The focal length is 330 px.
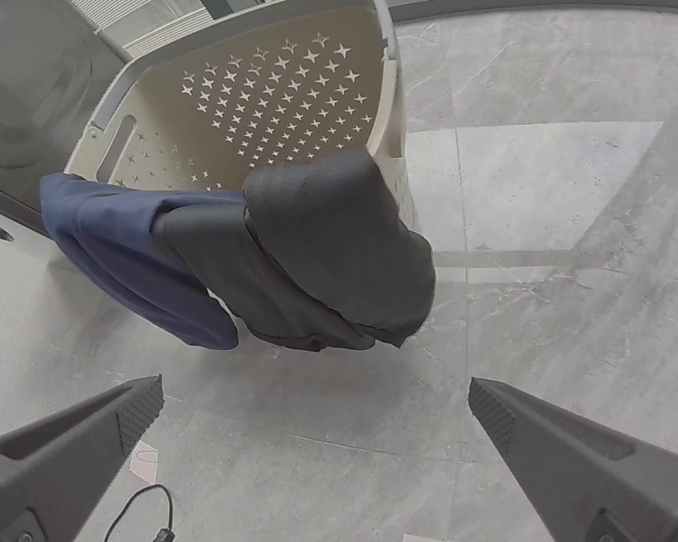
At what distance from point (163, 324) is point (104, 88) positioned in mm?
471

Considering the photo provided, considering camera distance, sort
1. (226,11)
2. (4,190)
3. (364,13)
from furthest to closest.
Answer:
(226,11) > (4,190) > (364,13)

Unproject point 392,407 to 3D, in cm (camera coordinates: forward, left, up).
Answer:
(46.9, -7.8, -19.8)

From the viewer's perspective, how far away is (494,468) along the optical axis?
15.85 inches

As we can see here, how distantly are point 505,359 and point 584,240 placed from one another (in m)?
0.219

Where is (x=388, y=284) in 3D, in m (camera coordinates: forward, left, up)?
(0.255, -0.038, -0.010)

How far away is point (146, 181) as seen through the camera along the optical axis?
0.418 m

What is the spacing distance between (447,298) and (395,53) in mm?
369

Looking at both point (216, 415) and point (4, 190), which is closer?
point (4, 190)

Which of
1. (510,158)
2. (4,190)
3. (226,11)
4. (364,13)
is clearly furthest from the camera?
(226,11)

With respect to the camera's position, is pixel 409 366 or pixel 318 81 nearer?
pixel 318 81

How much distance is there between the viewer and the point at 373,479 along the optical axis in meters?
0.443

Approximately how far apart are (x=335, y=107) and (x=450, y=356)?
1.276 feet

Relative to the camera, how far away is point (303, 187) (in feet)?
0.573

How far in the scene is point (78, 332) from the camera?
0.710 metres

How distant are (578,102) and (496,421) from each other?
685 millimetres

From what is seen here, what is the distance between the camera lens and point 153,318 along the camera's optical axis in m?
0.399

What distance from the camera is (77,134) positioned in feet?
1.449

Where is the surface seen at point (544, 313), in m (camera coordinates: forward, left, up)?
(0.442, -0.295, -0.068)

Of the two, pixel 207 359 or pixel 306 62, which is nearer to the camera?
pixel 306 62

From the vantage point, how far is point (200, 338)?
18.22 inches

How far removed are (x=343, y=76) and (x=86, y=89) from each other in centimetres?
47.9

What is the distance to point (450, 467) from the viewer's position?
1.380 feet
